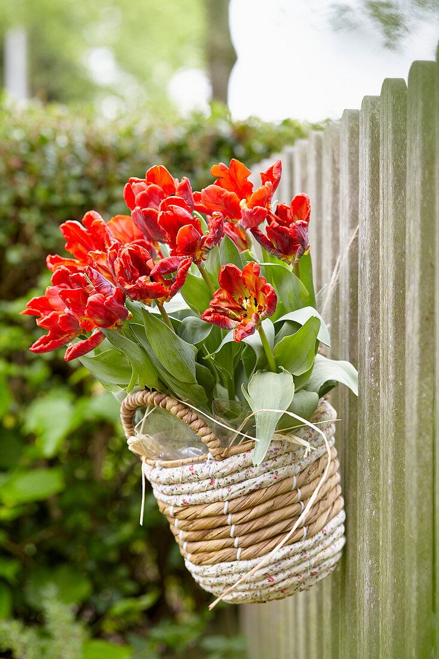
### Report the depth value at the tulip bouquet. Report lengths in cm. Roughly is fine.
91 cm.

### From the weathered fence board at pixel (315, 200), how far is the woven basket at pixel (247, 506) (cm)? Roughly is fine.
52 cm.

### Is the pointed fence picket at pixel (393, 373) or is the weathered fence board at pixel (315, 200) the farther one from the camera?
The weathered fence board.

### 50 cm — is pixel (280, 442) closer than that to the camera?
No.

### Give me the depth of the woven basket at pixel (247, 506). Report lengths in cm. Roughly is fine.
89 cm.

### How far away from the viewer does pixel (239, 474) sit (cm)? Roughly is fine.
88 cm.

